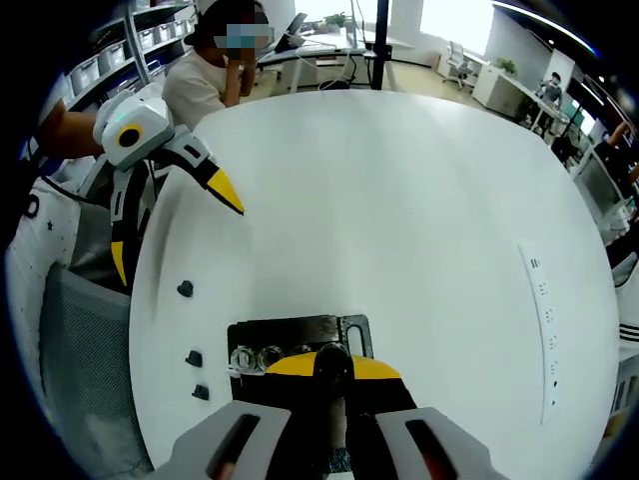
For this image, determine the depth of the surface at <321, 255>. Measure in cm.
22.3 centimeters.
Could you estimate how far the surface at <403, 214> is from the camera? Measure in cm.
It's 24.4 centimeters away.
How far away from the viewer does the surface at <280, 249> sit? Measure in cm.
Close to 22.7 centimeters.
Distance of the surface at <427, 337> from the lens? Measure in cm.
Maybe 18.3 centimeters.
